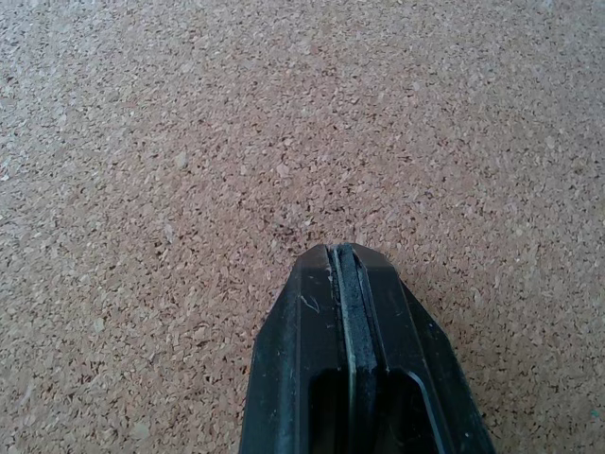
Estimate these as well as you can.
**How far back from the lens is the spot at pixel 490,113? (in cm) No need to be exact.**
13 centimetres from the camera.

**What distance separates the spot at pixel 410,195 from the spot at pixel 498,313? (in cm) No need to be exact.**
That's roughly 4 centimetres.

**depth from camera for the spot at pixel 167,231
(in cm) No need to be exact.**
I'd estimate 11 centimetres.

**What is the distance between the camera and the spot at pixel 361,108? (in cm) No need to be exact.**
Looks like 13 centimetres.

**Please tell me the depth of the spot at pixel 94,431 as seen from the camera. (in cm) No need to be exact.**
9 centimetres.

